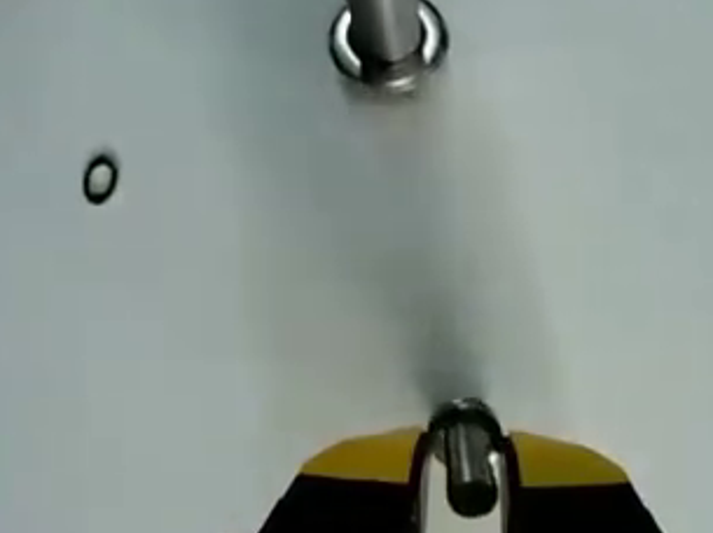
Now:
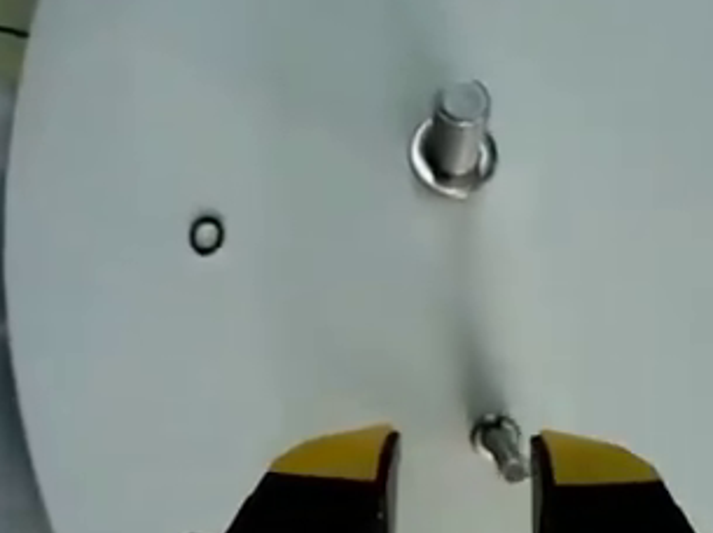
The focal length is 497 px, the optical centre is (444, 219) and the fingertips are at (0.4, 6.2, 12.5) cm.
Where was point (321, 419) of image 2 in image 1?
[249, 394]
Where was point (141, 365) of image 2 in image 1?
[46, 340]
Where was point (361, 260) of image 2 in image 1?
[280, 187]
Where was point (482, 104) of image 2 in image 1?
out of view
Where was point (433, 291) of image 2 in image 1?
[374, 214]
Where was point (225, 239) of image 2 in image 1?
[119, 182]
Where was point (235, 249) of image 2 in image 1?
[135, 190]
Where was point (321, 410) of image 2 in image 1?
[241, 384]
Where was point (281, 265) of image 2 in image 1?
[187, 203]
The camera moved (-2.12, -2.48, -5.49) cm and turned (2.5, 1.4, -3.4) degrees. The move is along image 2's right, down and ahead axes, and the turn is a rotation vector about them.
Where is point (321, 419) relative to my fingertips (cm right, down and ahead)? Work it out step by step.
Same point in image 1: (249, 394)
Lens distortion: too large to triangulate
Estimated depth: about 19.4 cm
Right of the camera: about -5.2 cm
Down from the camera: about 8.5 cm
From the fingertips = (right, down, depth) - fingertips = (-5.2, 8.5, 19.4) - (0.4, 6.2, 12.5) = (-5.6, 2.3, 6.9) cm
Between the fingers? no
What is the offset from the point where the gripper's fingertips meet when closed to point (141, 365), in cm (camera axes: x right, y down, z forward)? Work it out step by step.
Same point in image 1: (46, 340)
Lens distortion: too large to triangulate
Estimated depth: about 19.4 cm
Right of the camera: about -14.2 cm
Down from the camera: about 6.9 cm
From the fingertips = (right, down, depth) - fingertips = (-14.2, 6.9, 19.4) - (0.4, 6.2, 12.5) = (-14.6, 0.7, 6.9) cm
Between the fingers? no
